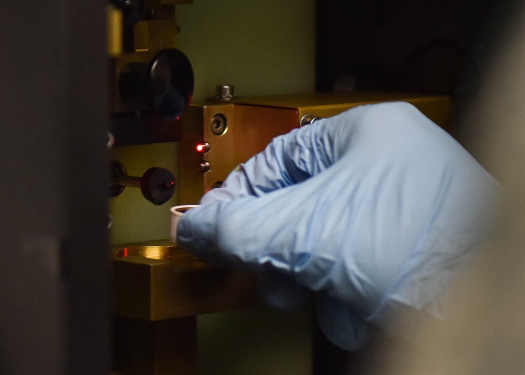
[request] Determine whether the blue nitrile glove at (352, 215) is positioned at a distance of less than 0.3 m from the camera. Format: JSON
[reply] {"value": false}
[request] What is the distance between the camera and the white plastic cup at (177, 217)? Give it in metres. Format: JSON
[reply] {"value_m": 0.506}
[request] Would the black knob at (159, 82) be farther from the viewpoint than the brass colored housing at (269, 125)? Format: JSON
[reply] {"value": false}
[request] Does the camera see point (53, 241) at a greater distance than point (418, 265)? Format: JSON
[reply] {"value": false}
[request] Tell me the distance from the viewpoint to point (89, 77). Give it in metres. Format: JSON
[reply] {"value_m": 0.348}
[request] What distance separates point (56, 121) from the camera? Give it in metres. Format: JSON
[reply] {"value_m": 0.351}
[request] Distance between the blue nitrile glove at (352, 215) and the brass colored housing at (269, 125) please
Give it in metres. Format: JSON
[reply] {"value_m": 0.145}
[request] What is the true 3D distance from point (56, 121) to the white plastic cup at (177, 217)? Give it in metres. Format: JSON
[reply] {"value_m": 0.162}
